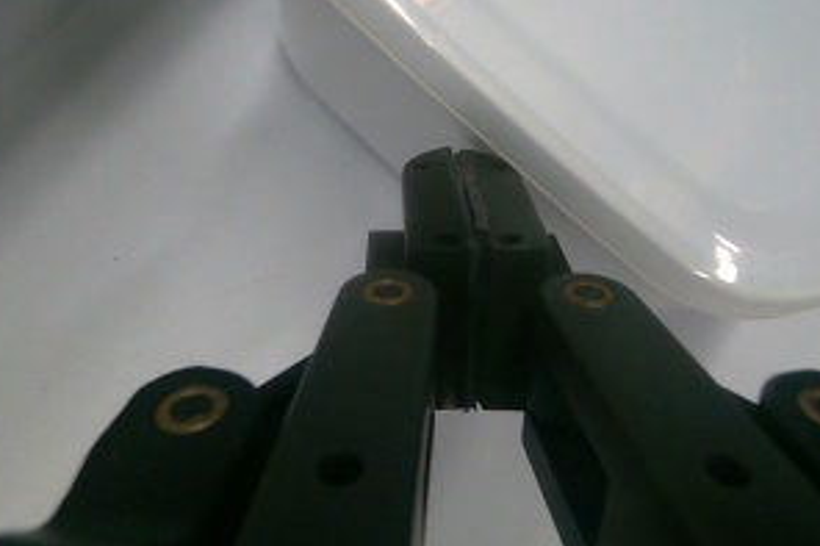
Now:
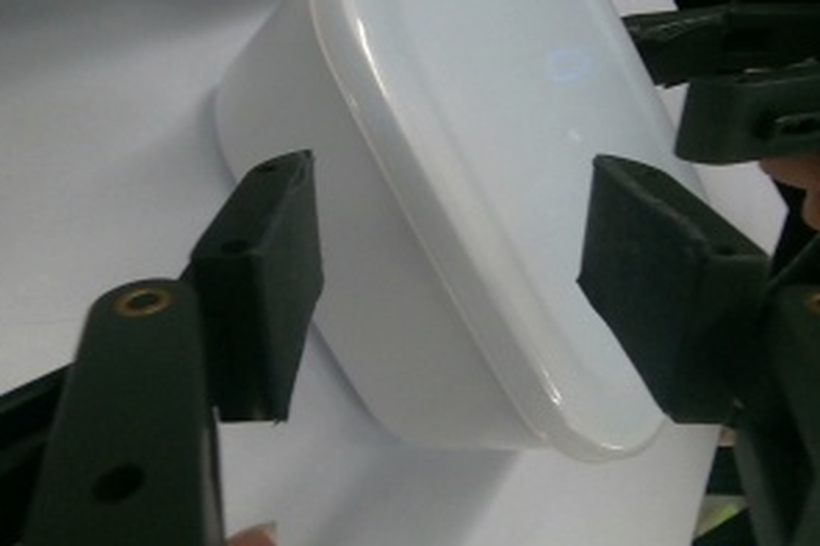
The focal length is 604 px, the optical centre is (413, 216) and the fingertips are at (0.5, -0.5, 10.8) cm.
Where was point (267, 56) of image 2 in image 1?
[306, 13]
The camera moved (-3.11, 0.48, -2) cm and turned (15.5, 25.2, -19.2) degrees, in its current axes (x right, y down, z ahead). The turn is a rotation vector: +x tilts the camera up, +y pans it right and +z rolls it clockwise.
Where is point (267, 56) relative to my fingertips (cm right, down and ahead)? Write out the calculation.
Match in image 1: (306, 13)
Lens distortion: small
With the camera's turn undone = (306, 13) rotated by (-15.5, -25.2, 19.2) degrees = (69, 91)
Shift in x = 69 - 267 = -198 px
Pixels from centre = 69 - 413 = -344 px
Depth = (focal length · move right - pixels from centre · move ahead) / shift = (604 · (-3.11) - (-344) · (-2)) / (-198) = (-1878.44 - 688) / (-198) = -2566.44 / (-198) = 13.0 cm
Right of the camera = (x - centre x) · depth / focal length = (267 - 413) · 13.0 / 604 = -3.1 cm
Down from the camera = (y - centre y) · depth / focal length = (56 - 216) · 13.0 / 604 = -3.4 cm
From the fingertips = (right, down, depth) - fingertips = (-3.1, -3.4, 13.0) - (0.5, -0.5, 10.8) = (-3.6, -2.9, 2.2) cm
Between the fingers? no
